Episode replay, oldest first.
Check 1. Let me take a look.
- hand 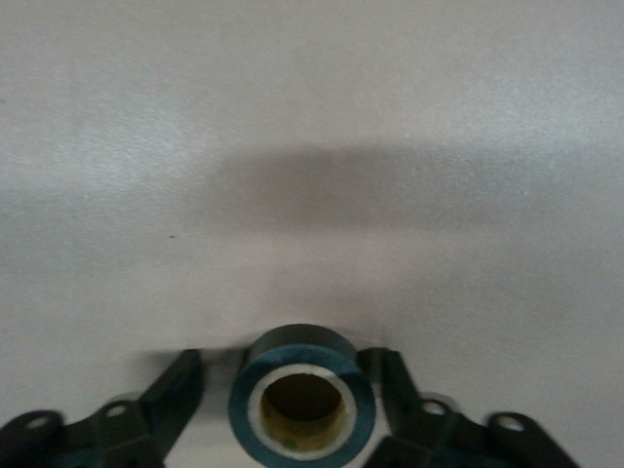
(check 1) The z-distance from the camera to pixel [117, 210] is 135 millimeters.
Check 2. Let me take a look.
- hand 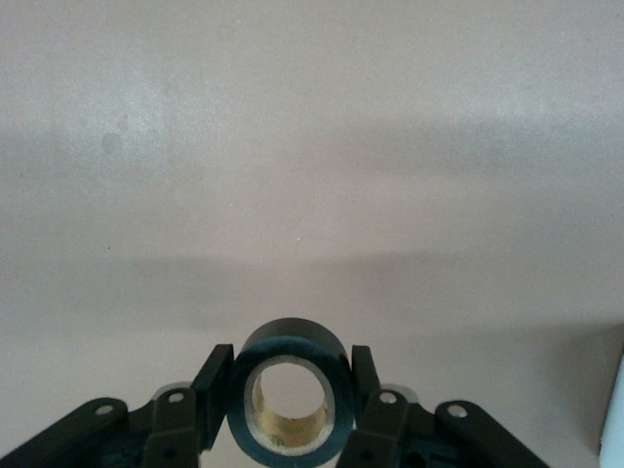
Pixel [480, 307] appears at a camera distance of 278 millimeters.
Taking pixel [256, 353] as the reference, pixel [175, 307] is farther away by 135 millimeters.
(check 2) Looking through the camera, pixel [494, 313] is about 279 millimeters away.
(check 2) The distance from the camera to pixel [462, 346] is 287 millimeters.
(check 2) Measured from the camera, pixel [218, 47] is 229 millimeters away.
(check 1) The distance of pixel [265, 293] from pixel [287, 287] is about 9 millimeters.
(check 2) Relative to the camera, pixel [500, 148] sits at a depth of 247 millimeters.
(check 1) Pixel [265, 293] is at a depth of 143 millimeters.
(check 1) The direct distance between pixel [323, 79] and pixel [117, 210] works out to 86 millimeters.
